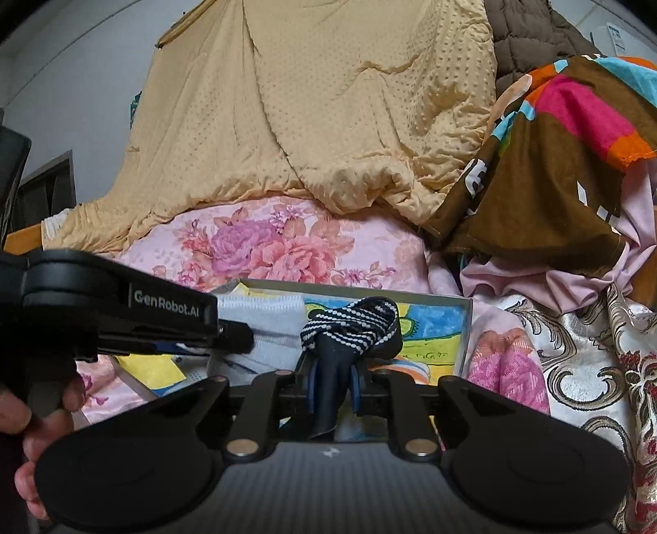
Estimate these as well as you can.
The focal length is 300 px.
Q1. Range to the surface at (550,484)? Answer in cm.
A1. I'd estimate 3.5 cm.

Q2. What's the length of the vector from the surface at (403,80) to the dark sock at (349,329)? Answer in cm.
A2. That's roughly 77.1 cm.

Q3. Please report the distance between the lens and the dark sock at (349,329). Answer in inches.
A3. It's 5.5 in away.

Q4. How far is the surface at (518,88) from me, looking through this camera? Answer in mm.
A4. Its depth is about 365 mm.

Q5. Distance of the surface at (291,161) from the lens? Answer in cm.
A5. Roughly 60.0 cm from the viewpoint.

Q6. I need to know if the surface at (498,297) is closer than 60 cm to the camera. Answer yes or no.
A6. yes

